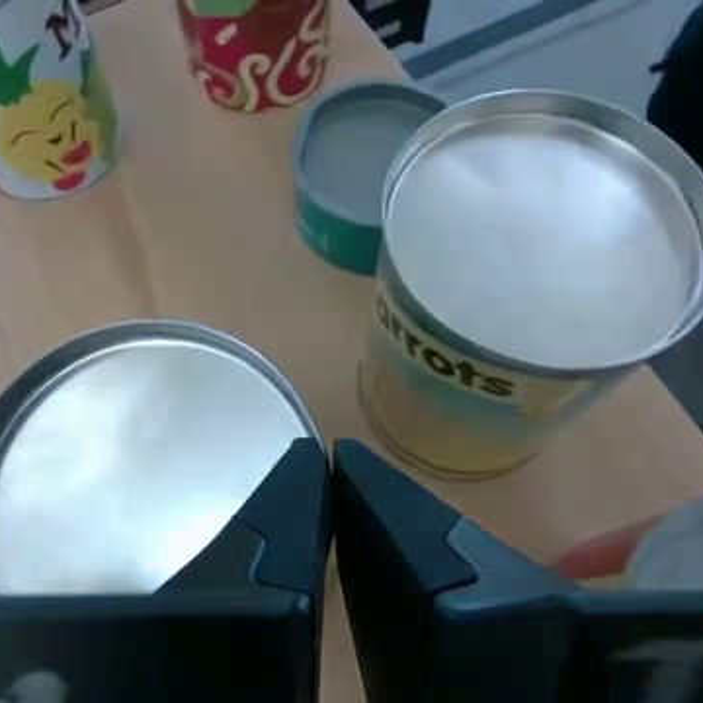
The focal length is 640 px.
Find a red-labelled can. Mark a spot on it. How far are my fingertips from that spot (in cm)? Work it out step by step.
Where the fingertips would meet: pixel (326, 469), depth ≈ 11.0 cm
Red-labelled can: pixel (254, 40), depth ≈ 23.5 cm
Forward = object depth - fingertip depth = 23.5 - 11.0 = 12.5 cm
Right of the fingertips ≈ -1.5 cm
Down from the fingertips ≈ -13.8 cm
Total distance = √(forward² + right² + down²) = √(12.5² + (-1.5)² + (-13.8)²) = 18.7 cm
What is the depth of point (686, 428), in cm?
20.5
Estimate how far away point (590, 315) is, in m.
0.121
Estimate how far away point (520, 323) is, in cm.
12.1
